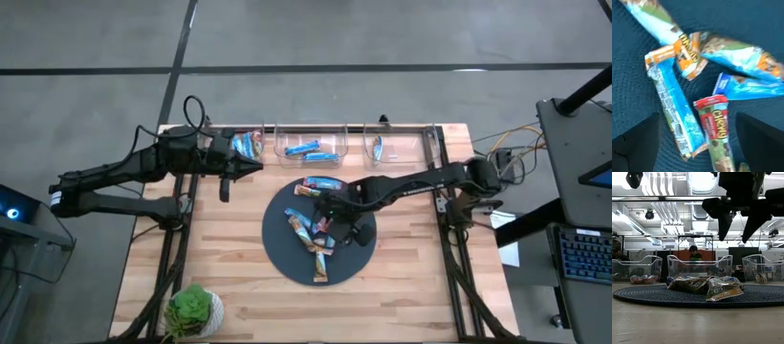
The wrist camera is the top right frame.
Operator: How much more forward travel do the fingers need to be level with the bars at [698, 151]?
Robot: about 2.8 inches
Operator: Is the gripper lined up with the bars at [698, 151] to within 2 inches?
Robot: no
